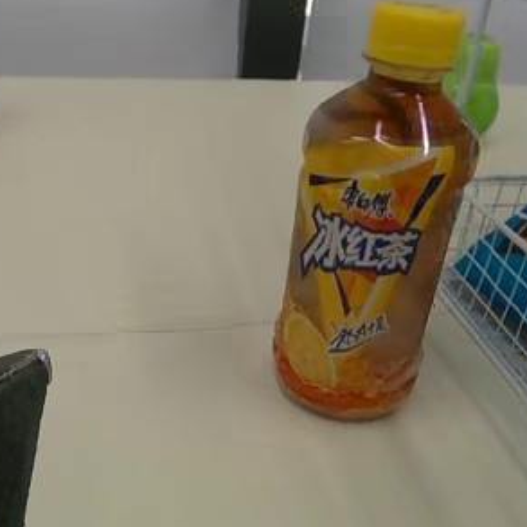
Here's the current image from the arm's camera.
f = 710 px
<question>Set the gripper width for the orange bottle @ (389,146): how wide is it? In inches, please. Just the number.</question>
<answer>2.2</answer>
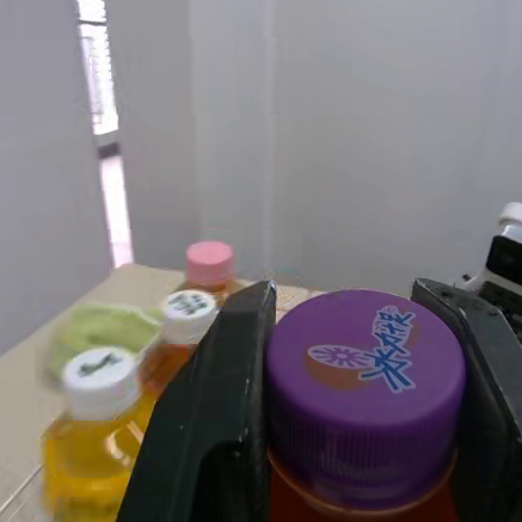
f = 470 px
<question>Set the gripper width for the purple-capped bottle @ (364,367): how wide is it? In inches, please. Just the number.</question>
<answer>1.1</answer>
